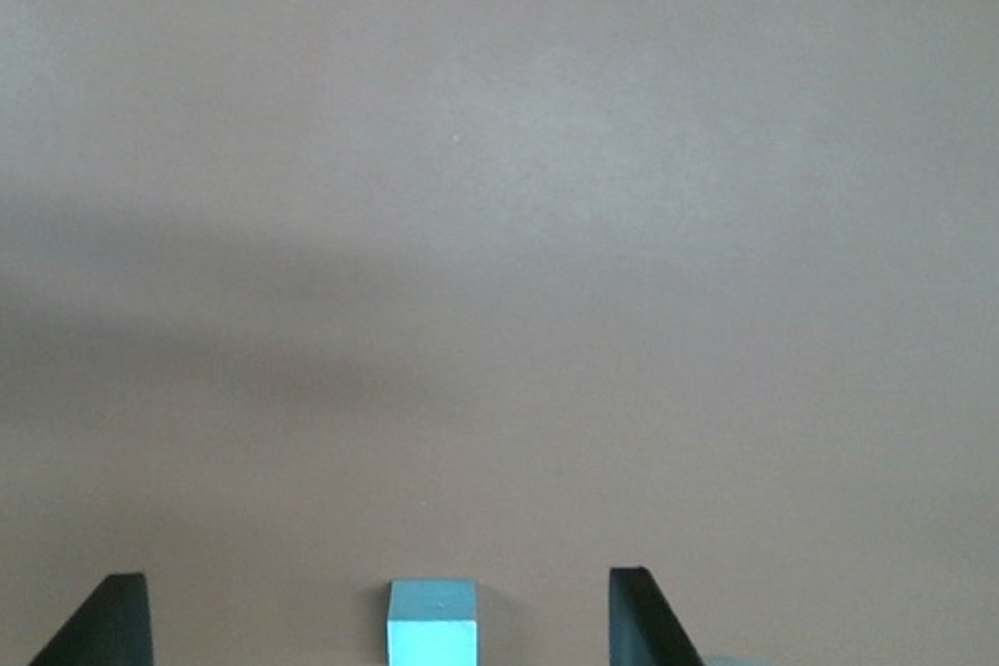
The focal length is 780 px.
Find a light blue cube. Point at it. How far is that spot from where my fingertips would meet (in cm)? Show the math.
Where the fingertips would meet: at (381, 580), depth ≈ 16.4 cm
Light blue cube: at (434, 610), depth ≈ 54.4 cm
Ahead = object depth − fingertip depth = 54.4 − 16.4 = 38.0 cm
Right of the fingertips ≈ 1.2 cm
Down from the fingertips ≈ 16.0 cm
Total distance = √(ahead² + right² + down²) = √(38.0² + 1.2² + 16.0²) = 41.2 cm
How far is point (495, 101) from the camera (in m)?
0.54
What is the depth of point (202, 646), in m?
0.59
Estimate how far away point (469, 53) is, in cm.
53.1
